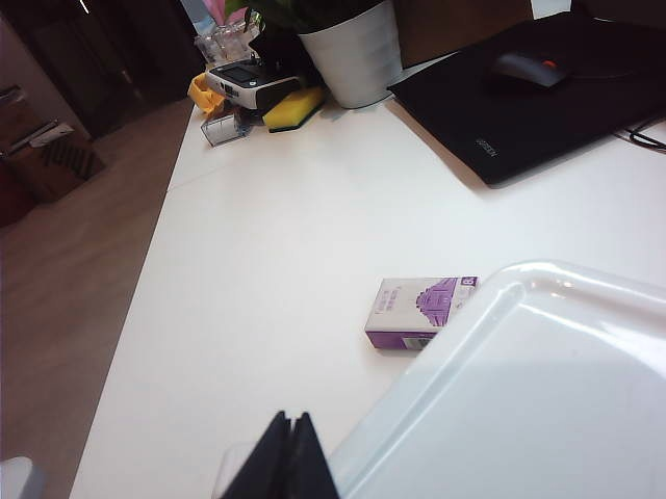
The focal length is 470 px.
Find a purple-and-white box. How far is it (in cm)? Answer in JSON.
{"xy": [410, 311], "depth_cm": 33.7}
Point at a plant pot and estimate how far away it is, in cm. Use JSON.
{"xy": [355, 52], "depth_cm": 71.5}
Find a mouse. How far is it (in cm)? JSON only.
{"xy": [544, 72], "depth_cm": 52.5}
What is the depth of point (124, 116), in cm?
500.7
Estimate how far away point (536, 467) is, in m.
0.255
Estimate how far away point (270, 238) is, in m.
0.552
